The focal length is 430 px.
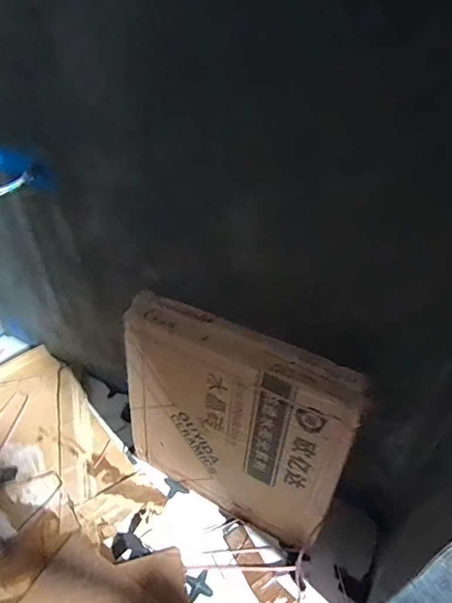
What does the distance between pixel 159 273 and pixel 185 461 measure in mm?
596

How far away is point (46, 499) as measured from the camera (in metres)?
1.369

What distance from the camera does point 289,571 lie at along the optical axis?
1196 mm

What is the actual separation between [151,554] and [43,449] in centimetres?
53.1

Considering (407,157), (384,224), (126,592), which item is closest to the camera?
(407,157)

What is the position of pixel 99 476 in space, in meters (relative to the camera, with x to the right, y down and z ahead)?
(-0.413, 0.573, 1.409)

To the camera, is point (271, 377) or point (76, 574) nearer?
point (271, 377)

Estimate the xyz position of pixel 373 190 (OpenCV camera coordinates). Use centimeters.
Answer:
(22.0, -16.6, 64.5)

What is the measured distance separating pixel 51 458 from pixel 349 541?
3.260 feet

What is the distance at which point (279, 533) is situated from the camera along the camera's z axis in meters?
1.283

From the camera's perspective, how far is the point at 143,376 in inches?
47.16

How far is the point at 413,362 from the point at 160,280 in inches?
25.86

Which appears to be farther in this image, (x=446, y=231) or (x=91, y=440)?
(x=91, y=440)

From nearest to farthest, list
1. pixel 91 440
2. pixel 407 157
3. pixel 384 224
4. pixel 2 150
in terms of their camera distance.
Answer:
pixel 407 157, pixel 384 224, pixel 2 150, pixel 91 440

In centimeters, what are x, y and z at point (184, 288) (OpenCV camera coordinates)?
(-10.8, -3.5, 112.9)

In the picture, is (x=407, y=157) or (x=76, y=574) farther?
(x=76, y=574)

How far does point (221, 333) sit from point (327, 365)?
260mm

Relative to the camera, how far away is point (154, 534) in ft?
4.174

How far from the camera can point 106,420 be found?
1.559 m

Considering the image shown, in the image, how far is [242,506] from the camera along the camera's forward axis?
51.25 inches

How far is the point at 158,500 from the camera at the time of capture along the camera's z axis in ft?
4.381

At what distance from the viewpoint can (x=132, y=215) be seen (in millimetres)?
1057

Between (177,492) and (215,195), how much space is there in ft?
3.215
